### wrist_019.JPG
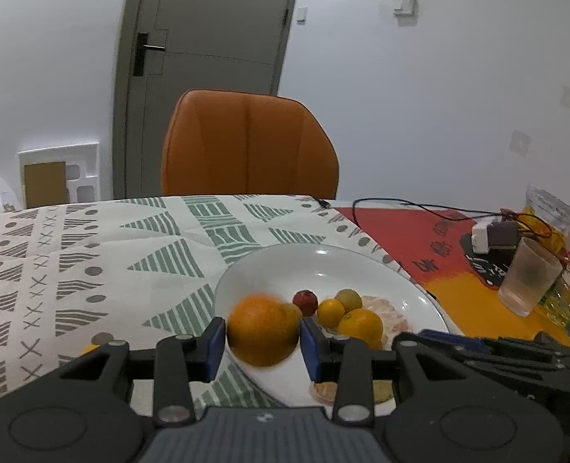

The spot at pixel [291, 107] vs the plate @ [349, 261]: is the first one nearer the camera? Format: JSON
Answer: {"result": false}
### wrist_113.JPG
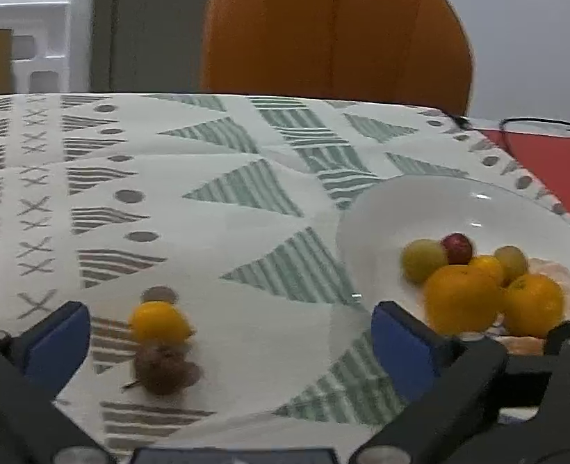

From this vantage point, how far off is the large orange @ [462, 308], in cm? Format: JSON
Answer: {"result_cm": 25.9}
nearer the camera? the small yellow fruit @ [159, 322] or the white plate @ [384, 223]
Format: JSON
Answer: {"result": "small yellow fruit"}
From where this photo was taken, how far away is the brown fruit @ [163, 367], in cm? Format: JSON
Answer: {"result_cm": 21.2}
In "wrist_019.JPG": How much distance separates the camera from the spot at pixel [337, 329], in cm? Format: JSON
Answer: {"result_cm": 24.7}
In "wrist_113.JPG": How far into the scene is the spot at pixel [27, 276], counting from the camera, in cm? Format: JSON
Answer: {"result_cm": 24.4}
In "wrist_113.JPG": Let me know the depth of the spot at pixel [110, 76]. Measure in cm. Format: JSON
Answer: {"result_cm": 159.0}
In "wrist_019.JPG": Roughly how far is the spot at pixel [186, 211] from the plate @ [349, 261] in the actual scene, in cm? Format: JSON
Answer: {"result_cm": 23.5}
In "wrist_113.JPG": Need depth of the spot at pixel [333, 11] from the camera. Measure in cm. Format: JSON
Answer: {"result_cm": 75.8}
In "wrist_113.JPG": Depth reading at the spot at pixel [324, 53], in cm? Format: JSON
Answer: {"result_cm": 77.2}
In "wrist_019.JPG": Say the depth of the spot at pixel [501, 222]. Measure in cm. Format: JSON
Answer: {"result_cm": 51.1}
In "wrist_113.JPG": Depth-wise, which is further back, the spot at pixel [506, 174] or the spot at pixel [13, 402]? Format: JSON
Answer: {"result": "spot at pixel [506, 174]"}
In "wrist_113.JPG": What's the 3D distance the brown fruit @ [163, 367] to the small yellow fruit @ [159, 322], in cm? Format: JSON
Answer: {"result_cm": 2.6}
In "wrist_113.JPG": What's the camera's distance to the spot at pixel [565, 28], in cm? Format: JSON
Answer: {"result_cm": 91.6}
